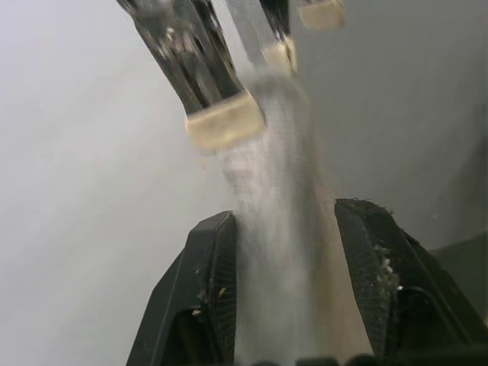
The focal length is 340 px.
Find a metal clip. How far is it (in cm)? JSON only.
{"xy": [211, 93], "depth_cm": 8.5}
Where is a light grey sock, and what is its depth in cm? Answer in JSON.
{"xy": [274, 209], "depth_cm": 9.9}
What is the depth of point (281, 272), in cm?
9.8
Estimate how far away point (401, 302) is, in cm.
6.5
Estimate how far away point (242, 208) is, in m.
0.101
